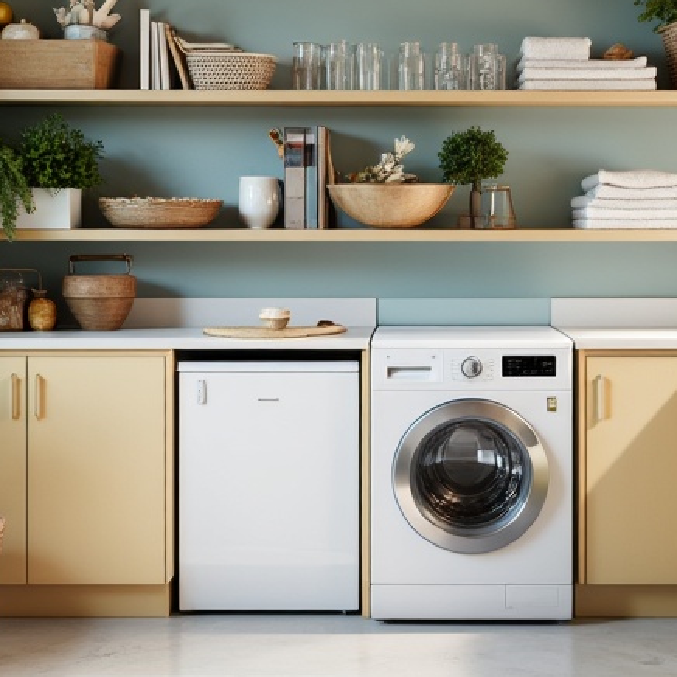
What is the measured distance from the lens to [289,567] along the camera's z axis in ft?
13.7

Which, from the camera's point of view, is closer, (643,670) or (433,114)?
(643,670)

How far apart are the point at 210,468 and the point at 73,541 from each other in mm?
471

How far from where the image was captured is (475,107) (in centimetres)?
454

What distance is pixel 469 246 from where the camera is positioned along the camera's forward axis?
4606 millimetres

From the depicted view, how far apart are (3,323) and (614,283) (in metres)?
2.08

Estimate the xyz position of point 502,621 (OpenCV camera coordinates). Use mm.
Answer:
(501, 856, 4125)

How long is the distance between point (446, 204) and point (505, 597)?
4.37 ft

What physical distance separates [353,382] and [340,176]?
85cm

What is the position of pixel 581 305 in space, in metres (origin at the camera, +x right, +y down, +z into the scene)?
(0.85, -0.12, 4.60)

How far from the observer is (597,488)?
13.4 feet

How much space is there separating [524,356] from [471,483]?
1.45 ft

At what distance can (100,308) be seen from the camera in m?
4.37

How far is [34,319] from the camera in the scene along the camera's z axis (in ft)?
14.3

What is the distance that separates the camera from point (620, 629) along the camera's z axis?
4.08 m

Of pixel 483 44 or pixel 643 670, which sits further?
pixel 483 44

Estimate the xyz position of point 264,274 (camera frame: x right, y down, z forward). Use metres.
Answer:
(-0.26, -0.23, 4.65)

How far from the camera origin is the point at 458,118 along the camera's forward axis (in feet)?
15.0

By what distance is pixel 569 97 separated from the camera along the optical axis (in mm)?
4224

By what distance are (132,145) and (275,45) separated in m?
0.61
